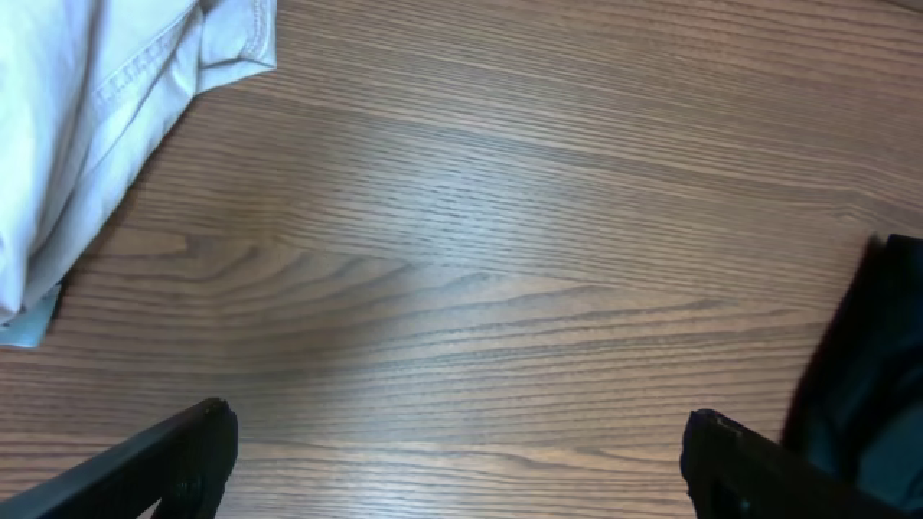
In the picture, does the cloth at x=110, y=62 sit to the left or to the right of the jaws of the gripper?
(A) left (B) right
A
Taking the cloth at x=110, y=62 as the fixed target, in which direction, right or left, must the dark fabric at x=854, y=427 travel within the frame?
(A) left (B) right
A
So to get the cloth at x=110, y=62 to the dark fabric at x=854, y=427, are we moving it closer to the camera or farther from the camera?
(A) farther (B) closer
A
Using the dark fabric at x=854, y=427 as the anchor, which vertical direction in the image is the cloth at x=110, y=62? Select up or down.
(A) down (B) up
B
